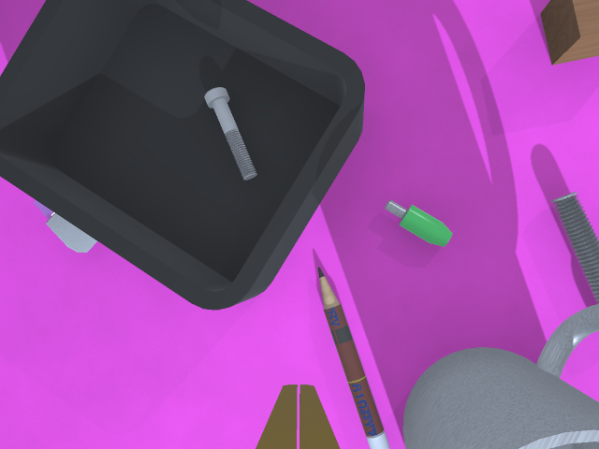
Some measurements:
<question>depth from camera for the plug at <420, 224>
A rough figure will do. Reply in plain English.</question>
<answer>The plug at <420, 224> appears at a camera distance of 228 millimetres.</answer>
<question>Depth of the pen at <353, 368> from the viewer? A rough figure will do. Reply in plain English.</question>
<answer>From where the picture was taken, the pen at <353, 368> is about 230 millimetres away.</answer>
<question>If I'm looking through this camera, how far away is the bolt at <230, 130>? A rough figure will do. Reply in plain English.</question>
<answer>The camera is separated from the bolt at <230, 130> by 242 millimetres.</answer>
<question>Range to point <221, 383>? A rough figure will do. Reply in plain English.</question>
<answer>Measured from the camera, point <221, 383> is 247 millimetres away.</answer>
<question>What's the length of the vector from the bin at <158, 140> to the bolt at <230, 130>? A rough figure will do. Reply in plain English.</question>
<answer>As the crow flies, the bin at <158, 140> to the bolt at <230, 130> is 45 millimetres.</answer>
<question>So how far away from us is point <90, 243> in this picture? A rough figure will do. Reply in plain English.</question>
<answer>From the viewpoint of this photo, point <90, 243> is 255 millimetres away.</answer>
<question>Need the farther of point <548, 368> and the bin at <158, 140> from the camera. Reply in plain English.</question>
<answer>Between point <548, 368> and the bin at <158, 140>, the greater distance from the camera belongs to the bin at <158, 140>.</answer>
